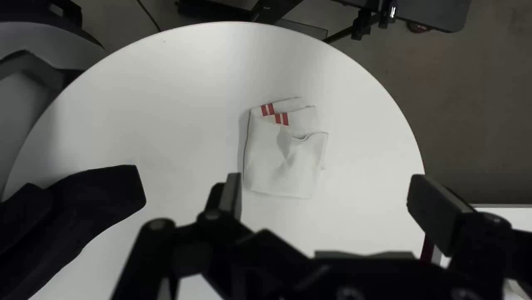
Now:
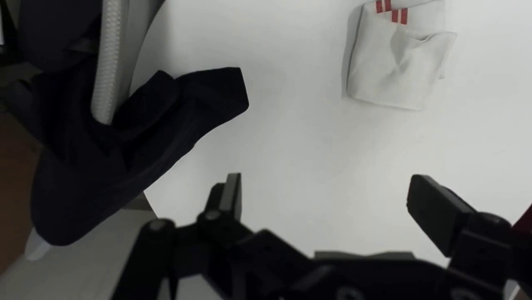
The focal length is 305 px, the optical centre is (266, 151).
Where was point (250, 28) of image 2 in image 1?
[145, 129]
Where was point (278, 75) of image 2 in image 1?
[176, 171]
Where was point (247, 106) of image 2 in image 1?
[144, 203]
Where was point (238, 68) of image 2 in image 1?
[134, 166]
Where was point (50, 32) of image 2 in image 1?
out of view
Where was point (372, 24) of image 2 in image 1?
[260, 125]
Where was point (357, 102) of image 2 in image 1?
[253, 194]
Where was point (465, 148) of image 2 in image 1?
[353, 228]
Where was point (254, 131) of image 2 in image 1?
hidden
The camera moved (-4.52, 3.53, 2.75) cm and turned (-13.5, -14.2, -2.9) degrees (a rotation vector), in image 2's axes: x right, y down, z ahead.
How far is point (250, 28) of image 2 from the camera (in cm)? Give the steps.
Match in image 1: (145, 129)
Lens distortion: small
With the camera's turn undone = (145, 129) rotated by (13.5, 14.2, 2.9) degrees = (226, 53)
Parallax in y = 53 - 28 = 25 px
Pixels from centre = 53 - 151 = -98 px
Depth = (focal length · move down - pixels from centre · move ahead) / parallax = (305 · 3.53 - (-98) · 2.75) / 25 = (1076.65 - (-269.5)) / 25 = 1346.15 / 25 = 53.8 cm
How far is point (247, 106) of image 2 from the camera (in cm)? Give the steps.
Match in image 1: (144, 203)
Lens distortion: small
With the camera's turn undone = (144, 203) rotated by (13.5, 14.2, 2.9) degrees = (226, 125)
Parallax in x = 226 - 247 = -21 px
Pixels from centre = 226 - 266 = -40 px
Depth = (focal length · move right - pixels from centre · move ahead) / parallax = (305 · (-4.52) - (-40) · 2.75) / (-21) = (-1378.6 - (-110)) / (-21) = -1268.6 / (-21) = 60.4 cm
